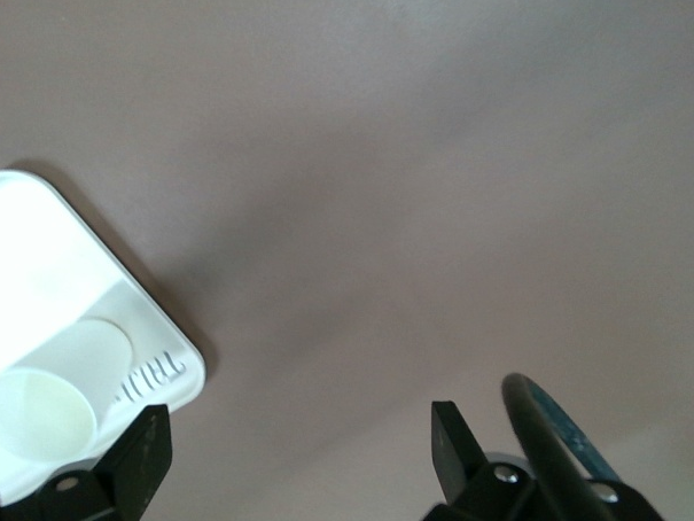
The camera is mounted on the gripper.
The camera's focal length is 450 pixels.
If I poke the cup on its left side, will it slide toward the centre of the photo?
Yes.

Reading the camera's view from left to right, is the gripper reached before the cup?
No.

